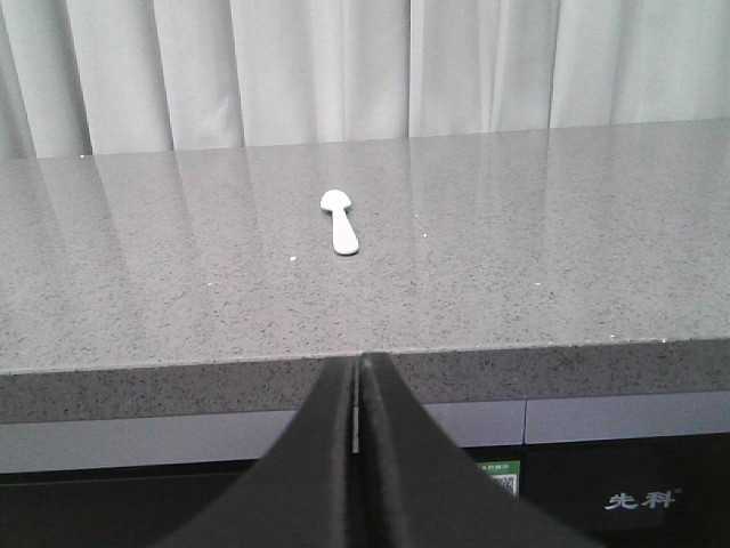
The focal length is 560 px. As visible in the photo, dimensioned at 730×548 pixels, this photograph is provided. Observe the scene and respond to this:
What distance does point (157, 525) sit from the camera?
413mm

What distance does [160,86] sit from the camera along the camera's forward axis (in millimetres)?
914

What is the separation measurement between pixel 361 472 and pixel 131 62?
91.9cm

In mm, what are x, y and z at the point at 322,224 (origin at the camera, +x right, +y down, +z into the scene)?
(-29, -27, 565)

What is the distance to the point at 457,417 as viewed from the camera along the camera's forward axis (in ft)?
1.229

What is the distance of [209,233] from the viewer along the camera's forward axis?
56.5 centimetres

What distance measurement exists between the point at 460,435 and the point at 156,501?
0.218 m

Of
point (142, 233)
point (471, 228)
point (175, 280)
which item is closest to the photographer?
point (175, 280)

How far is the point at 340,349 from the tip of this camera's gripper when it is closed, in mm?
235

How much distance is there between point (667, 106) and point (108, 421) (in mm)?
930

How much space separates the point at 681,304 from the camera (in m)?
0.379

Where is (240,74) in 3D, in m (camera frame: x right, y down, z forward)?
(-0.176, -0.278, 0.897)

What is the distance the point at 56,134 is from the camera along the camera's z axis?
0.955 meters

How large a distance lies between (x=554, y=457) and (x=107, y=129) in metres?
0.841

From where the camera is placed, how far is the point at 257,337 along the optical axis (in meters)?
0.374

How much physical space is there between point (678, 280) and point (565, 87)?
1.887 ft

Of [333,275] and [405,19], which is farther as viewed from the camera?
[405,19]

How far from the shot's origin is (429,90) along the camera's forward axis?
2.962ft

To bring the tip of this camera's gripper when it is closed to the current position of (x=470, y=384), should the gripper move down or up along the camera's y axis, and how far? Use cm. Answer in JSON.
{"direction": "down", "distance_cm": 5.3}

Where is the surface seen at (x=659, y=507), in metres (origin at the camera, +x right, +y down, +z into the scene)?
(0.222, 0.185, 0.412)

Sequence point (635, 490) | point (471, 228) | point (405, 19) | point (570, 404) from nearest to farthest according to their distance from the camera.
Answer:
point (570, 404)
point (635, 490)
point (471, 228)
point (405, 19)

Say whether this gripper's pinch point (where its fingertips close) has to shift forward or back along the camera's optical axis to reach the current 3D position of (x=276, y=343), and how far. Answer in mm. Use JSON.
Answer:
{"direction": "forward", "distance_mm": 245}

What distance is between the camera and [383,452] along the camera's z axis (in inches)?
3.31

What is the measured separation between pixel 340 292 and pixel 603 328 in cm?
18.0

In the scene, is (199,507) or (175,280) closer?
(199,507)

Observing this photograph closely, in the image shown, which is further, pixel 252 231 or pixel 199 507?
pixel 252 231

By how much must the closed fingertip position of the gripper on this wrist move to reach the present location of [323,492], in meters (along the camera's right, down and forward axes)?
(-0.004, 0.000, -0.050)
